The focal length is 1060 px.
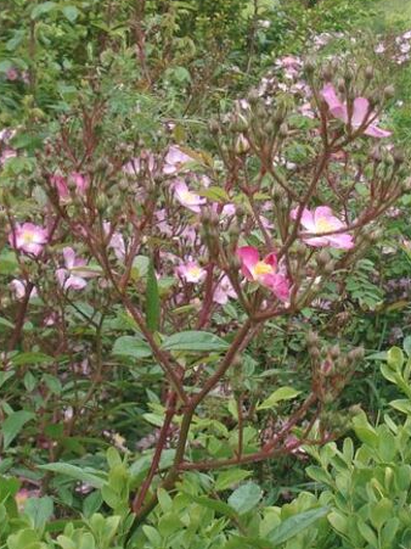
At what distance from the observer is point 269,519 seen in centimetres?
147

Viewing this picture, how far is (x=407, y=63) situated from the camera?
570 centimetres

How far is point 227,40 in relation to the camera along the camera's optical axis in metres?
5.21

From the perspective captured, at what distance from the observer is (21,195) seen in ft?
7.78

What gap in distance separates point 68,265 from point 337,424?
81 cm

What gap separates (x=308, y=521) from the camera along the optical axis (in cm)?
134

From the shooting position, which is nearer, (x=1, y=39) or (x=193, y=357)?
(x=193, y=357)

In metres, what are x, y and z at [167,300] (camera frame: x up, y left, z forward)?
(-0.04, 0.07, 1.87)

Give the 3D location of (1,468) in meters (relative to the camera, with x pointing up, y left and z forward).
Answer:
(-0.34, 0.35, 1.95)

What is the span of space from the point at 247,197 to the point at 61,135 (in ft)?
2.56

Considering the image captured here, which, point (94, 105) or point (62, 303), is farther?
point (94, 105)

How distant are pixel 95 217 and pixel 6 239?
0.56m

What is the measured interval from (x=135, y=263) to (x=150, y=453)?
1.05ft

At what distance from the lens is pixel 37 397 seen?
2.10 m

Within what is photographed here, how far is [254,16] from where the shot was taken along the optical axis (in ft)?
16.0

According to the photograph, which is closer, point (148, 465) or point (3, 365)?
point (148, 465)

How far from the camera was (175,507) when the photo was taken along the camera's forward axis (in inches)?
59.8

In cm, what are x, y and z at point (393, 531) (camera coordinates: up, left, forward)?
(-35, -26, 147)

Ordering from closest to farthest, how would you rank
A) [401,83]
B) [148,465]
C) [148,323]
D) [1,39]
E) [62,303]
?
[148,323], [148,465], [62,303], [1,39], [401,83]

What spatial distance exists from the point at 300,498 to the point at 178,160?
924mm

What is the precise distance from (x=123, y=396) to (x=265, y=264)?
1.06 meters

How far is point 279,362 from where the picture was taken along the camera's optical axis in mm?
2500

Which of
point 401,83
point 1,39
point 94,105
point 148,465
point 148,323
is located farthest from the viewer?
point 401,83
